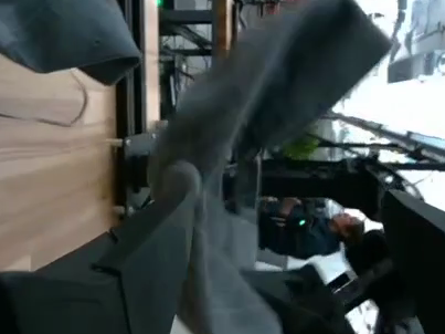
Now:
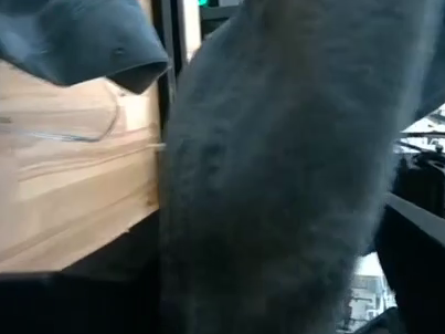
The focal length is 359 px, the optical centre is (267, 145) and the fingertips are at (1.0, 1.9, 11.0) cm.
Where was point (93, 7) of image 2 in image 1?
[72, 2]
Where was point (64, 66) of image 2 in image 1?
[43, 55]
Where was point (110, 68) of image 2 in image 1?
[87, 59]
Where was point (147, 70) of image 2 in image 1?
[120, 63]
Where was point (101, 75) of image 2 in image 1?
[74, 66]
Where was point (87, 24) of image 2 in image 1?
[66, 17]
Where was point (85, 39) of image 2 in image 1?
[64, 30]
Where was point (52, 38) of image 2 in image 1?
[29, 27]
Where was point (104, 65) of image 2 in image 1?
[81, 56]
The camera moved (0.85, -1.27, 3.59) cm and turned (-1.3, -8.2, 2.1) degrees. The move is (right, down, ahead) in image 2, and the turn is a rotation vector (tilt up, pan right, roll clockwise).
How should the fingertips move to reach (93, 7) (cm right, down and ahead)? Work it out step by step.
Match in image 1: (72, 2)
Lens distortion: small
With the camera's turn undone = (72, 2) rotated by (1.3, 8.2, -2.1) degrees = (128, 8)
Shift in x = 128 - 93 = 35 px
Pixels from centre = 128 - 267 = -139 px
Depth = (focal length * move right - pixels from centre * move ahead) / shift = (359 * 0.85 - (-139) * 3.59) / 35 = (305.15 - (-499.01)) / 35 = 804.16 / 35 = 23.0 cm
Right of the camera: about -11.3 cm
Down from the camera: about -9.0 cm
From the fingertips = (right, down, depth) - fingertips = (-11.3, -9.0, 23.0) - (1.0, 1.9, 11.0) = (-12.3, -10.9, 12.0) cm
Would closing now pinch that exact spot? no
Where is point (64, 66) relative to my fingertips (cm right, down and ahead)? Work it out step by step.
Match in image 1: (43, 55)
Lens distortion: small
With the camera's turn undone = (43, 55) rotated by (1.3, 8.2, -2.1) degrees = (105, 60)
Shift in x = 105 - 64 = 41 px
Pixels from centre = 105 - 267 = -162 px
Depth = (focal length * move right - pixels from centre * move ahead) / shift = (359 * 0.85 - (-162) * 3.59) / 41 = (305.15 - (-581.58)) / 41 = 886.73 / 41 = 21.6 cm
Right of the camera = (x - centre x) * depth / focal length = (64 - 267) * 21.6 / 359 = -12.2 cm
Down from the camera = (y - centre y) * depth / focal length = (66 - 145) * 21.6 / 359 = -4.8 cm
From the fingertips = (right, down, depth) - fingertips = (-12.2, -4.8, 21.6) - (1.0, 1.9, 11.0) = (-13.2, -6.7, 10.6) cm
Would closing now pinch that exact spot? no
